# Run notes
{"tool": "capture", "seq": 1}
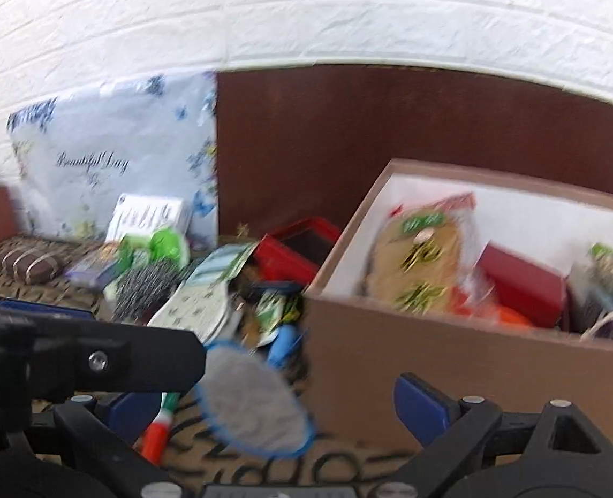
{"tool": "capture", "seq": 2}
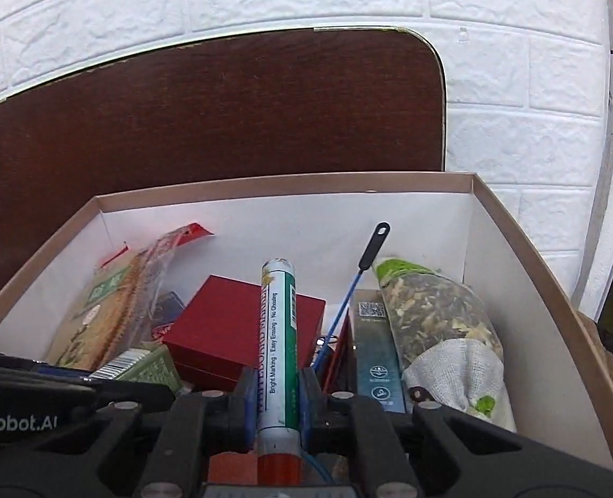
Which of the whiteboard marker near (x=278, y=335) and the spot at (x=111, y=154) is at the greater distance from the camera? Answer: The spot at (x=111, y=154)
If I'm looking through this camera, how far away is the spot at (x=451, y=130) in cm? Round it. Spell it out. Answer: Thirty-three centimetres
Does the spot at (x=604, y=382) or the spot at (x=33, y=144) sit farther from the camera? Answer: The spot at (x=33, y=144)
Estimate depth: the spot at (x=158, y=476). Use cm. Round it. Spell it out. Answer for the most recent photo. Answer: Five centimetres
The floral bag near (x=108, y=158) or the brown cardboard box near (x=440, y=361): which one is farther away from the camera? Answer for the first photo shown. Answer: The floral bag
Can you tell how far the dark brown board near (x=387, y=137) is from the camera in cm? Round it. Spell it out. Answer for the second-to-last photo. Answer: Forty-two centimetres
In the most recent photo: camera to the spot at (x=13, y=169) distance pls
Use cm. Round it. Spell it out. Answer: Thirty centimetres
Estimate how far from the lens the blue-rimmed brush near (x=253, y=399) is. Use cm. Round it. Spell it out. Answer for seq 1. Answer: Twenty-four centimetres
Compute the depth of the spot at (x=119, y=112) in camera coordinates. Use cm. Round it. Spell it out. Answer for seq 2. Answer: Twenty-eight centimetres
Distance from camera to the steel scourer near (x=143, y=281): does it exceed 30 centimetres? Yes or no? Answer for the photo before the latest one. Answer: Yes
